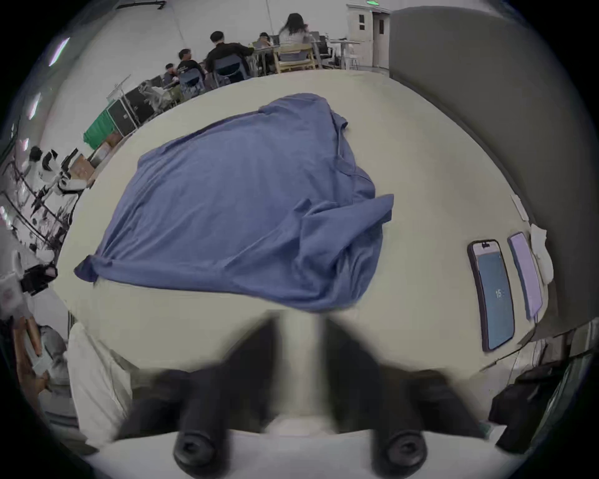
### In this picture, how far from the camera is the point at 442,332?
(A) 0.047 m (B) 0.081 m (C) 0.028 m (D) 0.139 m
D

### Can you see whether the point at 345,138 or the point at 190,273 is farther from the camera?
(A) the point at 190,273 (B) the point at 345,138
B

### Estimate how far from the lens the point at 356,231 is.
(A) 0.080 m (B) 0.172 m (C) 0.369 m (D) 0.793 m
B

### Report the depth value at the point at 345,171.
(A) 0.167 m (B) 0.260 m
B

